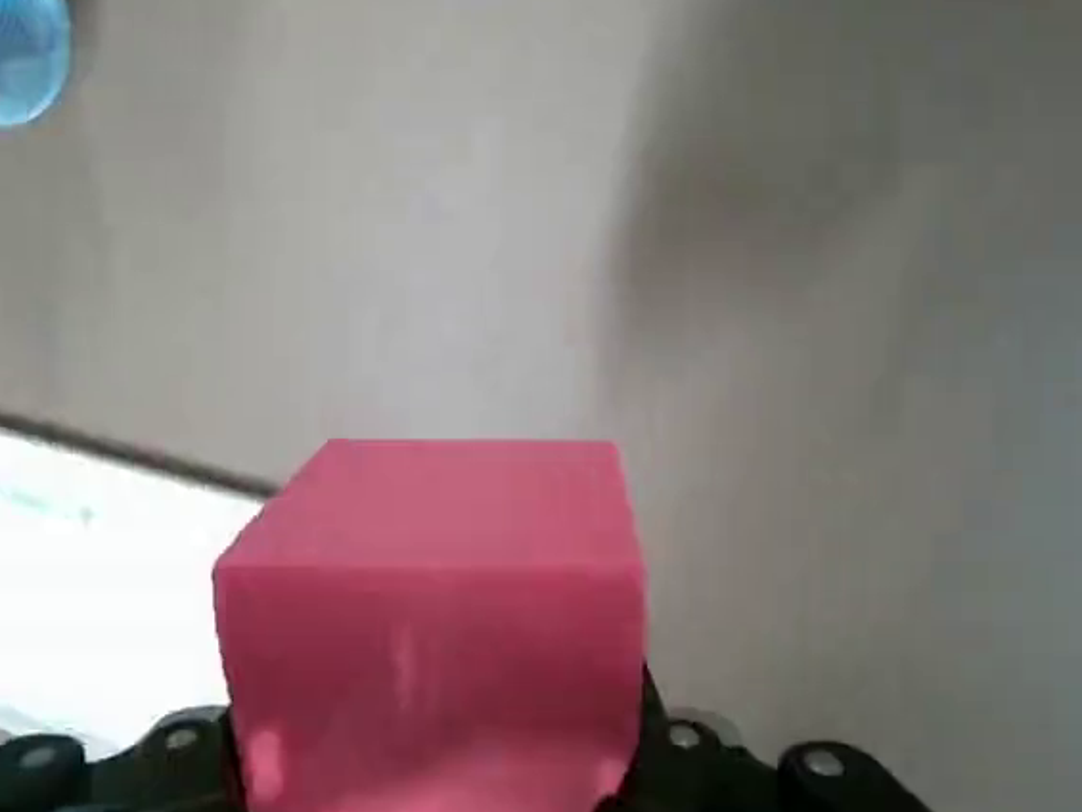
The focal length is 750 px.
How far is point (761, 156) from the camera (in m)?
0.26
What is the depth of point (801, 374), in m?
0.29
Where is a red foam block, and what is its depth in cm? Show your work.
Position in the image: (431, 627)
Opposite edges: (223, 654), (642, 654)
Span in pixels = 642 - 223 = 419 px
Physical span ≈ 5.8 cm
Depth = focal length · physical span / span in pixels = 750 · 5.8 / 419 = 10.4 cm
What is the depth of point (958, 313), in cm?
26.7
